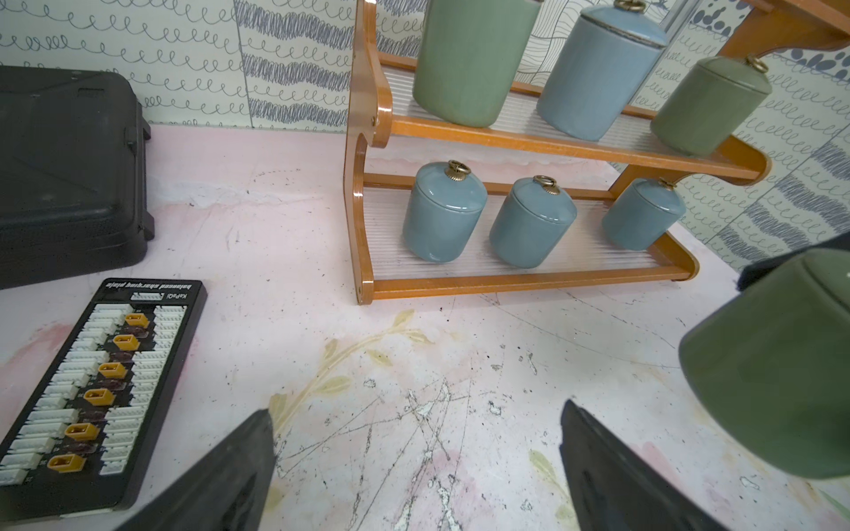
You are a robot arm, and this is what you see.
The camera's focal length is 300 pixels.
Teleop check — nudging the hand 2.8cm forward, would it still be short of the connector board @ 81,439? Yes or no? yes
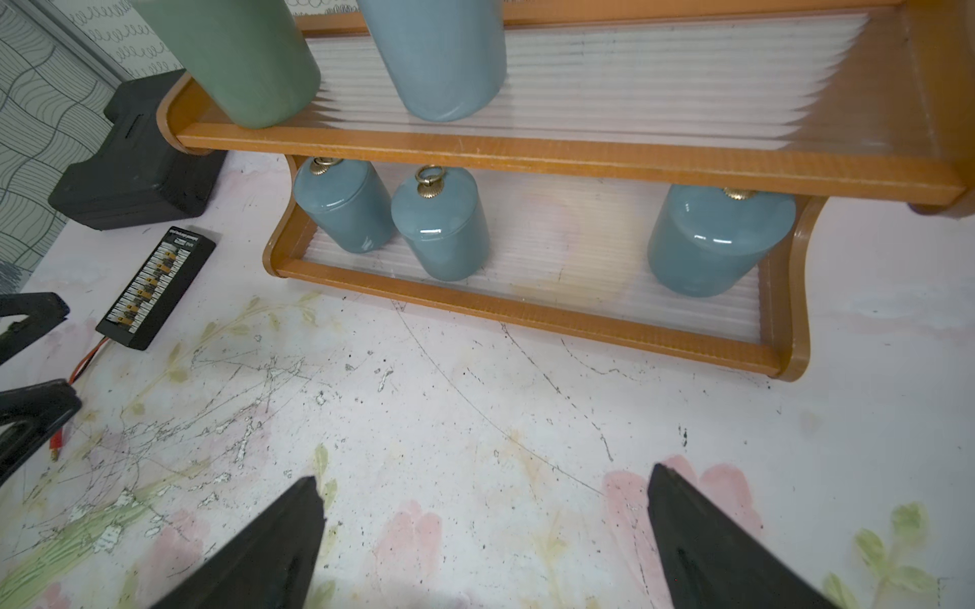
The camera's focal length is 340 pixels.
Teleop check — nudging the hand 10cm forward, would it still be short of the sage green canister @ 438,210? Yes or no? yes
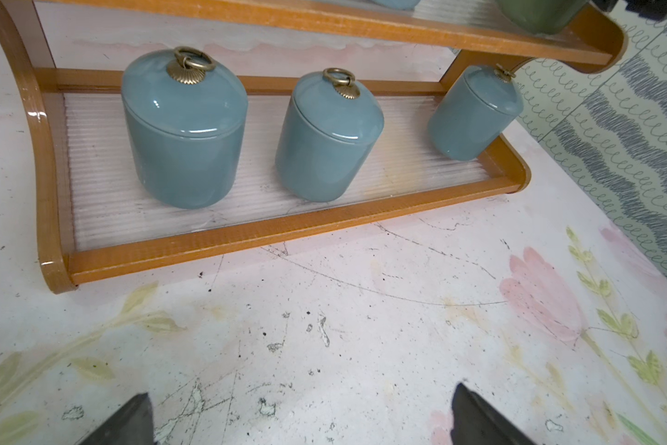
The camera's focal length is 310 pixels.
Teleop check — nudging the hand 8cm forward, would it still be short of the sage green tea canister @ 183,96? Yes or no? yes
